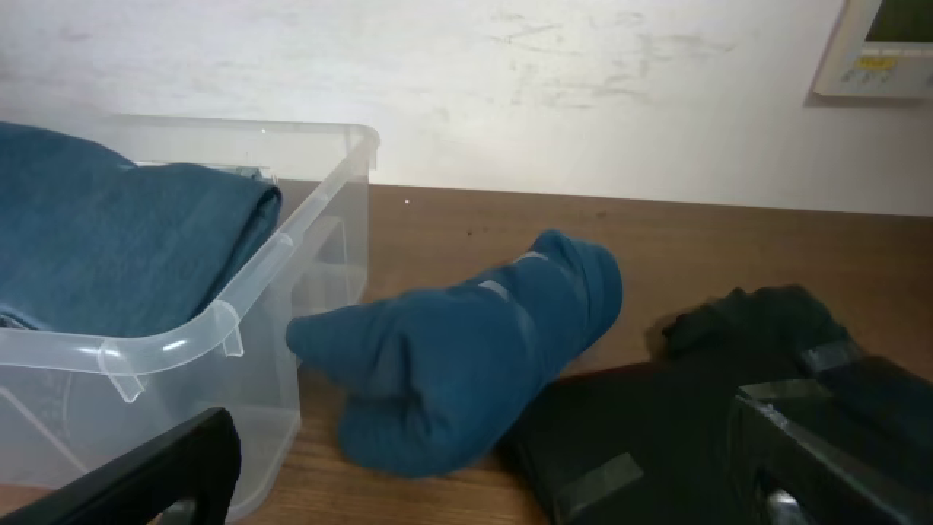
Measured sideways from the fingers, the position of the grey strip near column 789, row 388 is 18 cm right.
